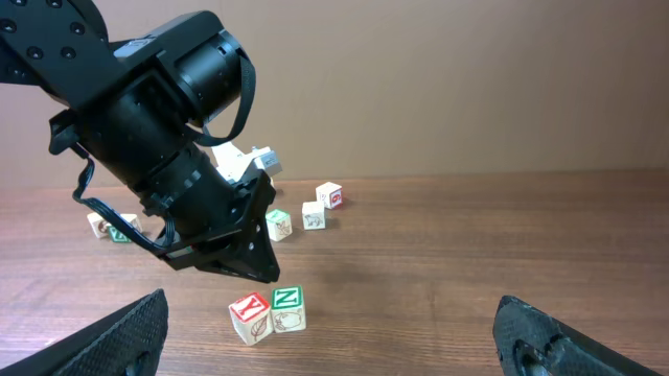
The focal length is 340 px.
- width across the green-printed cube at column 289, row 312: 0.03 metres
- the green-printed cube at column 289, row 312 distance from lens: 0.32 metres
